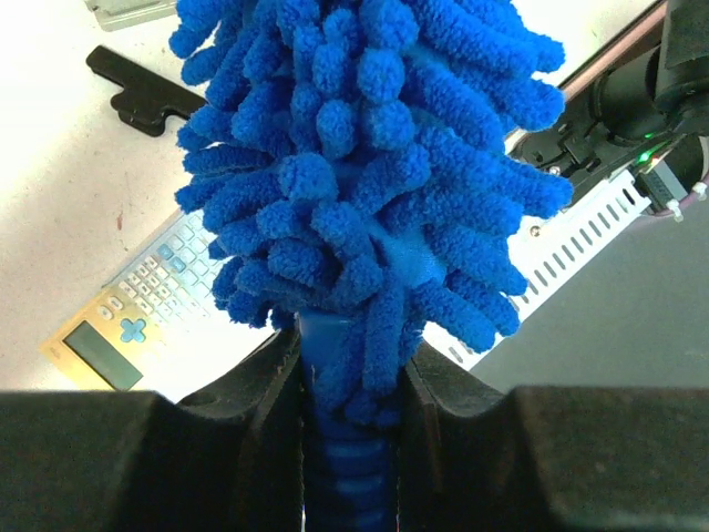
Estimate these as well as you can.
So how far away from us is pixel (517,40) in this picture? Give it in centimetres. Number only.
8
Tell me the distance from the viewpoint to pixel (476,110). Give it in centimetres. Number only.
8
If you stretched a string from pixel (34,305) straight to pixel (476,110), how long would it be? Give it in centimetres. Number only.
37
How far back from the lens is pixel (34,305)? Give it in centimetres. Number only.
33
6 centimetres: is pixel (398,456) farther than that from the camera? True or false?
True.
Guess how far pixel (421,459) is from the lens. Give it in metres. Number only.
0.07
